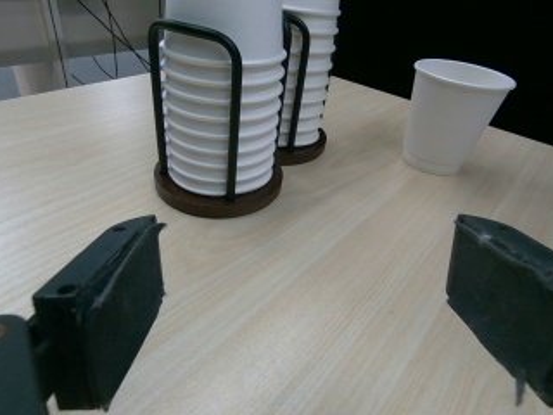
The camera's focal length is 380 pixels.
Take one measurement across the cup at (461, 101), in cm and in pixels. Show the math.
Actual size ≈ 11.4 cm
Opposite edges: (450, 172), (467, 63)
Size in pixels = sqrt((467 - 450)^2 + (172 - 63)^2) = 110 px
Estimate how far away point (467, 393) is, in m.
0.19
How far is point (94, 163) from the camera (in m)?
0.33
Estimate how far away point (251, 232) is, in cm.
27.3
